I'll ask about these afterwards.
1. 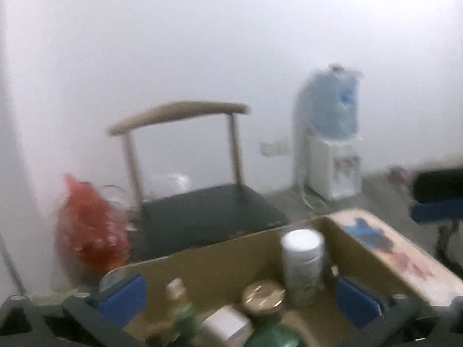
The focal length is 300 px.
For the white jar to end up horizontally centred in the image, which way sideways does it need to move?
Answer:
left
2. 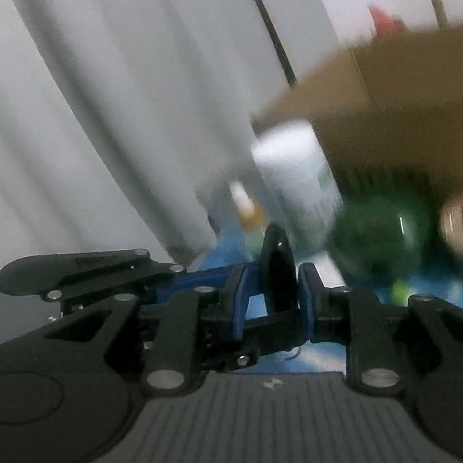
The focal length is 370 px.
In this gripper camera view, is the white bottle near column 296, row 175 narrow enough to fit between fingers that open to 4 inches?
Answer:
yes
